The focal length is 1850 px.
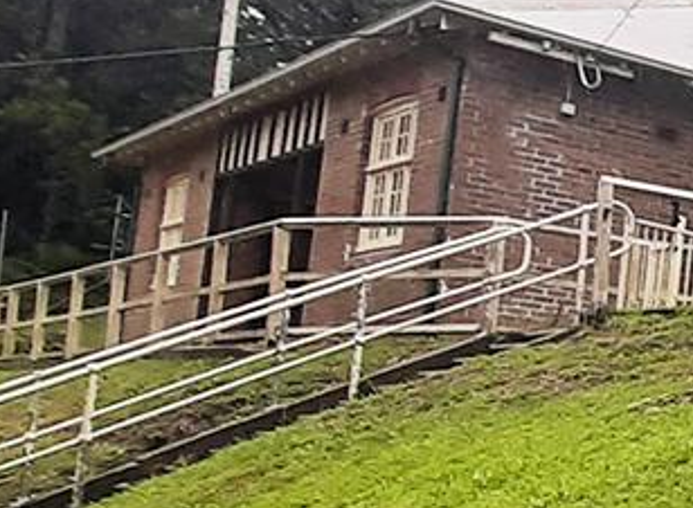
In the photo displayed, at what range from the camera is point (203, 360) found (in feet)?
54.4

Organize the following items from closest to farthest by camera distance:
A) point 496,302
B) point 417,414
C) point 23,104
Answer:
point 417,414
point 496,302
point 23,104

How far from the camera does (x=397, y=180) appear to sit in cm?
1793

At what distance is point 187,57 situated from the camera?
39545 millimetres

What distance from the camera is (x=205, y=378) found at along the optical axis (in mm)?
12594

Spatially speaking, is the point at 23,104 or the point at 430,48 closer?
the point at 430,48

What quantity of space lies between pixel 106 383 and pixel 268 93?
18.0ft

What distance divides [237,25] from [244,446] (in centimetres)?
2819

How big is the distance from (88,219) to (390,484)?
96.0 ft

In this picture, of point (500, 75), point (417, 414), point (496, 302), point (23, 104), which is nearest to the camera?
point (417, 414)

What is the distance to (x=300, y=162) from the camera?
22.0 meters

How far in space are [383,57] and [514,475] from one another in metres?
9.74

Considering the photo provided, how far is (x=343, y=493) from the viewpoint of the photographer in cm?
966

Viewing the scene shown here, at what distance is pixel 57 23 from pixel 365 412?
2980 cm

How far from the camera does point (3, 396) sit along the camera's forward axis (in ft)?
36.6

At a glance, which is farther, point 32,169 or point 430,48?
point 32,169

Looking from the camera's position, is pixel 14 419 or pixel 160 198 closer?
pixel 14 419

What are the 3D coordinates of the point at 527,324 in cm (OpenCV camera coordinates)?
(147, 58, 1505)

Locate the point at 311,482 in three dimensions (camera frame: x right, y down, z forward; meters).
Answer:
(-0.18, 1.22, 10.11)

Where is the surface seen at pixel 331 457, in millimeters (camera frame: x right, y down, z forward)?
(-76, 1143, 10615)

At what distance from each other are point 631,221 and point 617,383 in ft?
10.7

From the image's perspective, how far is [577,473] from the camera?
8.59m

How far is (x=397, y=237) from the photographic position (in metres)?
17.7
